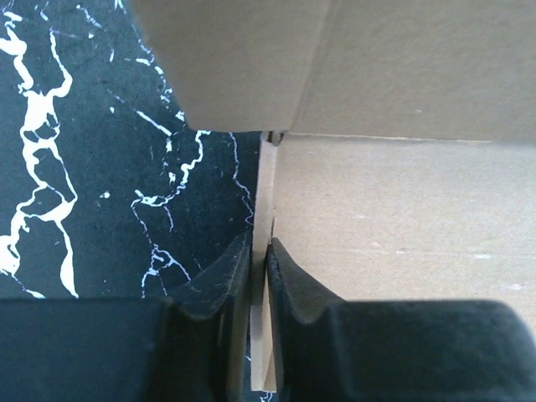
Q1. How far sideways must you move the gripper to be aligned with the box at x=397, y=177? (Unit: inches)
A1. right 2.5

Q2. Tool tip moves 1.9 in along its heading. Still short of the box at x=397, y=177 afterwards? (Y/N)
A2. N

